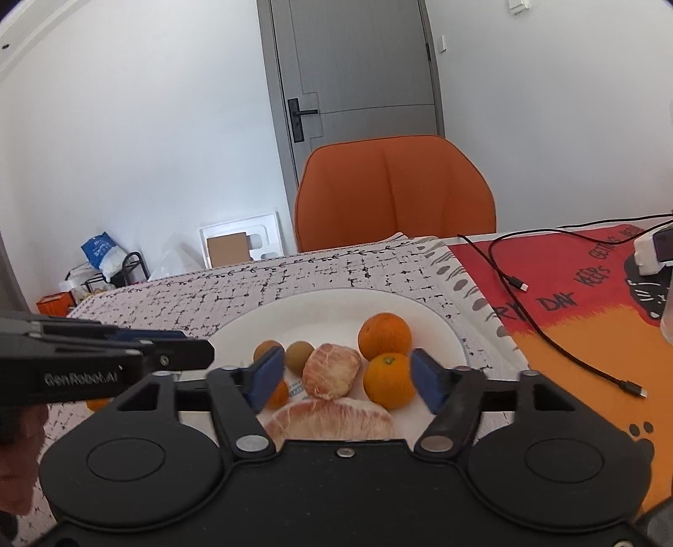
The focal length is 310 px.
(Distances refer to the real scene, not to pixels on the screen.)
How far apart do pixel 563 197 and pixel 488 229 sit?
320mm

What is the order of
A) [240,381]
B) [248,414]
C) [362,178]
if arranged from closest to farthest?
[248,414] → [240,381] → [362,178]

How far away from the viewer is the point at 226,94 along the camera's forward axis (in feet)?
4.42

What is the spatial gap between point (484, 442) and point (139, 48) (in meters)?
2.10

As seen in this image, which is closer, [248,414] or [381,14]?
[248,414]

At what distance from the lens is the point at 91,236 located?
1.58 meters

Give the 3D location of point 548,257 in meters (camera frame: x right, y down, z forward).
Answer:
(0.285, -0.029, 0.375)

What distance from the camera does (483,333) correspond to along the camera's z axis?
0.25 meters

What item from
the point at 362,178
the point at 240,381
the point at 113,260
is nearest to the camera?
the point at 240,381

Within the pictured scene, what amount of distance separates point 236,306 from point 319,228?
1.096ft

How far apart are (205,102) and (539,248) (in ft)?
5.43

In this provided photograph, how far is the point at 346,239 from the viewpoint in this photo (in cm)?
68.8

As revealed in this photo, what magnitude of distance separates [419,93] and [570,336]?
1566 millimetres

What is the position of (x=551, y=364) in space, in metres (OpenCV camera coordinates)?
(0.171, 0.072, 0.214)

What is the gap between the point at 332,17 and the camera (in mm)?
1198

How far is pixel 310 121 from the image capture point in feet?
4.75

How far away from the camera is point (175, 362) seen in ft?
0.46

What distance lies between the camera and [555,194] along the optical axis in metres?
0.76

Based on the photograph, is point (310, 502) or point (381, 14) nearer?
point (310, 502)

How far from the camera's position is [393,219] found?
0.74 metres

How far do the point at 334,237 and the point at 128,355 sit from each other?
0.59 meters

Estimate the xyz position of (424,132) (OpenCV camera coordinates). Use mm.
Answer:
(414, -766, 1499)
